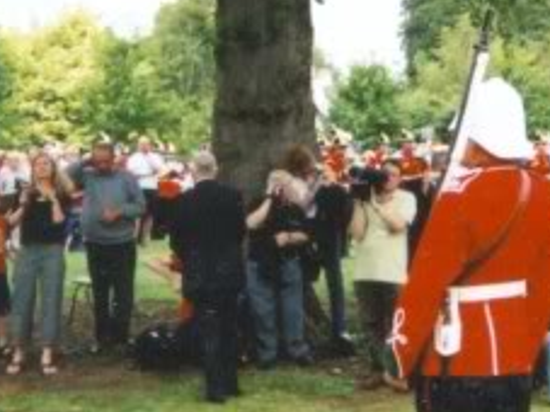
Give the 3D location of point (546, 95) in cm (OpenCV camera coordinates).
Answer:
(968, -395, 5477)

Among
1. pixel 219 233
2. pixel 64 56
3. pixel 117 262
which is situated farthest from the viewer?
pixel 64 56

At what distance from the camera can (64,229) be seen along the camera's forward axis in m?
14.7

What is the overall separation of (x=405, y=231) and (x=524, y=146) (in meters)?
7.69

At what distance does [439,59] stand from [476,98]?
6429 cm

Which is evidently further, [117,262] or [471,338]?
[117,262]

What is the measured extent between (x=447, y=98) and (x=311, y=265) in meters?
43.1

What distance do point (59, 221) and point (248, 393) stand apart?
8.36 feet

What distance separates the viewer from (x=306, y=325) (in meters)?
15.5

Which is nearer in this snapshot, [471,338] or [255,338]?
[471,338]

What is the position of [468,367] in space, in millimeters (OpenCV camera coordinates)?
(777, 650, 6199)

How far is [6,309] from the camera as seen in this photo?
16068mm

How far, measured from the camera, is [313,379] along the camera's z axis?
14.1 metres

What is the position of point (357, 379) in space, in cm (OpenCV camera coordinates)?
(75, 158, 1420)

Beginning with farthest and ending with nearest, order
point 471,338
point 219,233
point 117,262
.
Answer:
point 117,262, point 219,233, point 471,338

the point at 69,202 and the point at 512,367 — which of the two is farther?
the point at 69,202

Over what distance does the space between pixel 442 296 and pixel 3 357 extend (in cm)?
1022

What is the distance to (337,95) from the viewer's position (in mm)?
48287

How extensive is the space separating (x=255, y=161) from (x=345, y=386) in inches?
114

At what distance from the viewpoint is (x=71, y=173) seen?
1711cm

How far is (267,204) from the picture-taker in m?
14.4

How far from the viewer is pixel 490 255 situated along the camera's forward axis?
6.22 metres

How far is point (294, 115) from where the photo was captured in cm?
1577
